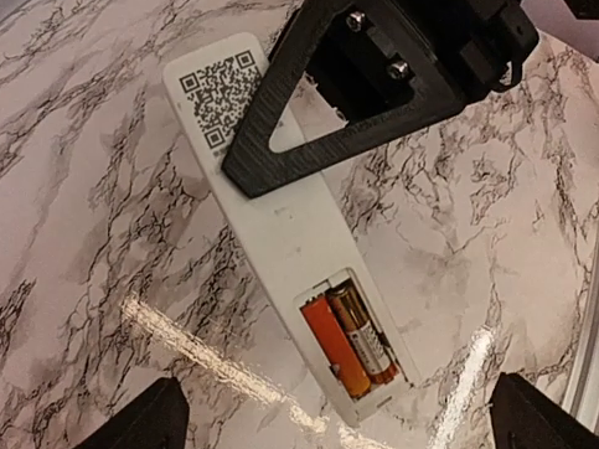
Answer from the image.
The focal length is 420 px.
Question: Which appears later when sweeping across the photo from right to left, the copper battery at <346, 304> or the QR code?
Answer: the QR code

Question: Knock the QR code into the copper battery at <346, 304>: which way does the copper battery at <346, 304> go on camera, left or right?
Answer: right

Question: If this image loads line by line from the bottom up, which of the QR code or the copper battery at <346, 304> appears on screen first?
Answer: the copper battery

